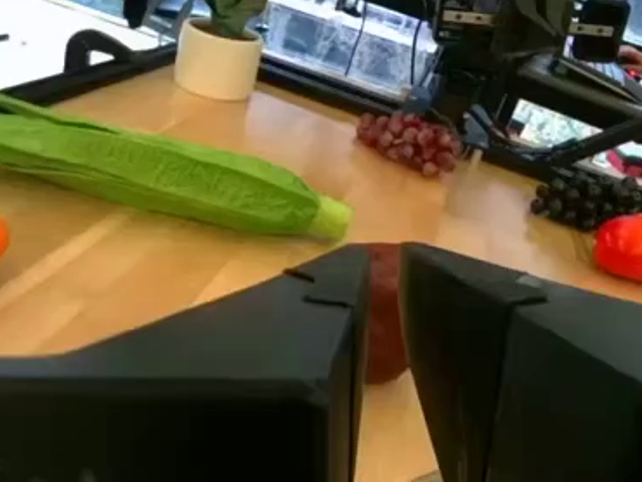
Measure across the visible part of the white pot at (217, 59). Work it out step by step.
True span: about 9.4 cm
Edge pixels: (178, 50), (257, 70)
Apparent span = sqrt((257 - 178)^2 + (70 - 50)^2) = 81 px
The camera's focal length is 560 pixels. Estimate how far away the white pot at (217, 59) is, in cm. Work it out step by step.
Depth = focal length * true span / apparent span = 560 * 9.4 / 81 = 65.0 cm
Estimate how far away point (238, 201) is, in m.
0.40
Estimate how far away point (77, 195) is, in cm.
40.5
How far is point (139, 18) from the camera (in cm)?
228.2
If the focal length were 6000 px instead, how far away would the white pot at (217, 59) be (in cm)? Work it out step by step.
Depth = focal length * true span / apparent span = 6000 * 9.4 / 81 = 696.3 cm
